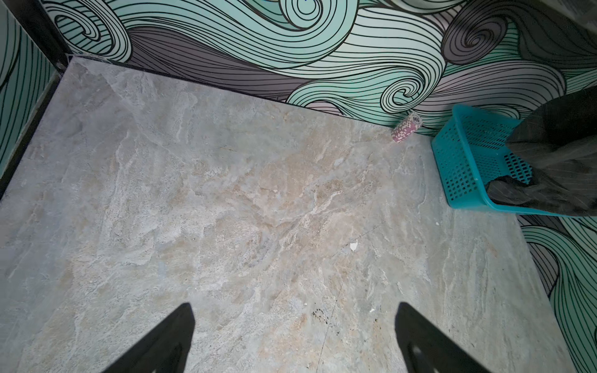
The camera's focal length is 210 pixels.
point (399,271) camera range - 435 mm
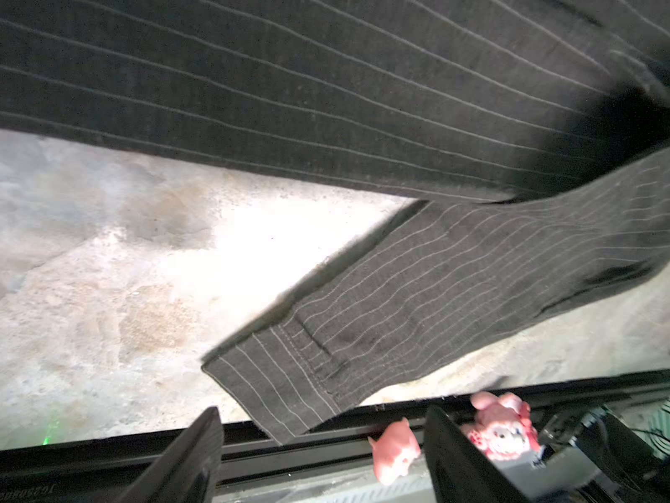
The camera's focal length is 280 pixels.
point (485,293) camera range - 223 mm
